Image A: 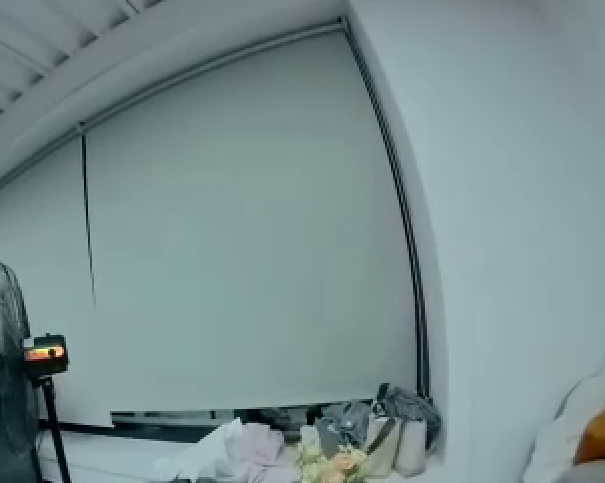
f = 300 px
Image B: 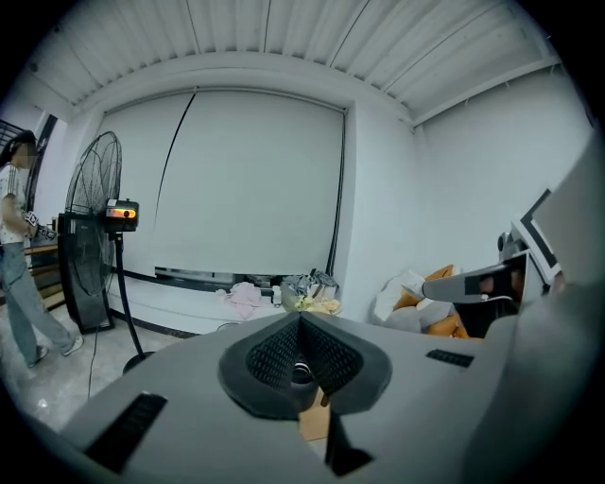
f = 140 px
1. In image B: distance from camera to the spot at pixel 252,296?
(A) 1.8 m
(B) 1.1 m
(B)
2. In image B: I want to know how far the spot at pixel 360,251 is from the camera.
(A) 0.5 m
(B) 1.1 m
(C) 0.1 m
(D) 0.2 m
(B)
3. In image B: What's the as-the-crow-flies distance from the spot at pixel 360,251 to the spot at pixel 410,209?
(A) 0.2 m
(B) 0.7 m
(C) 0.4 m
(B)
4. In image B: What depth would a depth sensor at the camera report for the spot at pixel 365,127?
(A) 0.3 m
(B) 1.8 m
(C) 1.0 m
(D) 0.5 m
(C)
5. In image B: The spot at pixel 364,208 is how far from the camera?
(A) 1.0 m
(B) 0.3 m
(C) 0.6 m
(A)
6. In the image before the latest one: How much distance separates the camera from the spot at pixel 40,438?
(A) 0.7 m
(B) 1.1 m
(B)
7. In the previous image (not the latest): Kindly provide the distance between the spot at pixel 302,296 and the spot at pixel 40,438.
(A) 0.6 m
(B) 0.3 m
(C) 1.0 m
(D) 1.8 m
(D)
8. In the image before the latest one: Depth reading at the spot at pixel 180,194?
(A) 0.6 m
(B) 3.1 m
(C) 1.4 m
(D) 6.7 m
(C)
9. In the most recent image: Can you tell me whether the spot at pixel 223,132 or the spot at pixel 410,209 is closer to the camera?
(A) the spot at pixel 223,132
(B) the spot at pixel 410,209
(A)
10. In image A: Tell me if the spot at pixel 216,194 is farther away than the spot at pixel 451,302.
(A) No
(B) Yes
(B)
